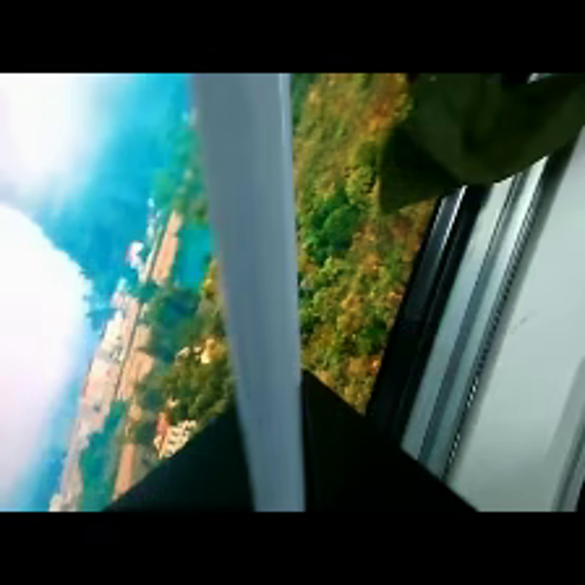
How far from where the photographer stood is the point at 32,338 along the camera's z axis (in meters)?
0.42

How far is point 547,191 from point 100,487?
0.37 meters

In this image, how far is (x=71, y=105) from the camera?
1.336ft

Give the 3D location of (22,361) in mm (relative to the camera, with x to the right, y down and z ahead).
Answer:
(-171, 40, 427)

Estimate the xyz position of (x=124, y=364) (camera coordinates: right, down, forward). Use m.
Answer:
(-0.102, 0.042, 0.431)

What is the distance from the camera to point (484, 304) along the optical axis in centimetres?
43.0

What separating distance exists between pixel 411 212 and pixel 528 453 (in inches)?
7.46

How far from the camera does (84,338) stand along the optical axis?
0.43m

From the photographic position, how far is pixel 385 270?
16.82 inches

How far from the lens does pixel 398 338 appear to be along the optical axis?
1.419ft

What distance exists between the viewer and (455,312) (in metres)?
0.43

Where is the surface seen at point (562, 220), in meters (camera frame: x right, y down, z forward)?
(0.196, -0.055, 0.424)

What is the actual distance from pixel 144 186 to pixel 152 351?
11.1cm

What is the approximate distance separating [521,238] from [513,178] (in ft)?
0.13

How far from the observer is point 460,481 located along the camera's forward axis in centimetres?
44.4

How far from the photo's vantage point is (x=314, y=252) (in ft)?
1.39

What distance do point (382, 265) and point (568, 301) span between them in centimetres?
13.1

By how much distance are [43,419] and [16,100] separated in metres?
0.21
